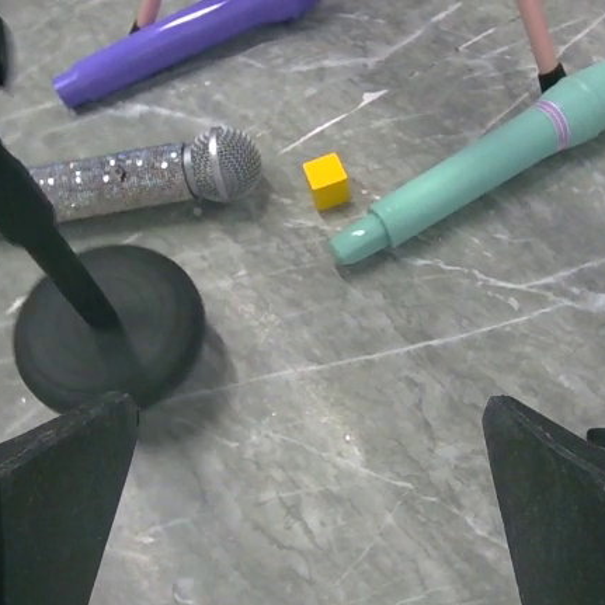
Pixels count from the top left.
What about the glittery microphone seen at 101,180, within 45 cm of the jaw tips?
yes
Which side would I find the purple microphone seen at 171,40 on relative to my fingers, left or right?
left
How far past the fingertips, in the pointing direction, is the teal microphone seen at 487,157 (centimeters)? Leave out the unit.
26.4
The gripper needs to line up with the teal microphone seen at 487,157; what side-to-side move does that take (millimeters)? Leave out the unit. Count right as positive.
109
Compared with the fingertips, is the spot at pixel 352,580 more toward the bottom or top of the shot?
bottom
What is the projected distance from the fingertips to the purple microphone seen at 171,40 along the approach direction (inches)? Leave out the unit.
16.1
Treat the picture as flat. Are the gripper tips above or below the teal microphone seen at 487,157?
below
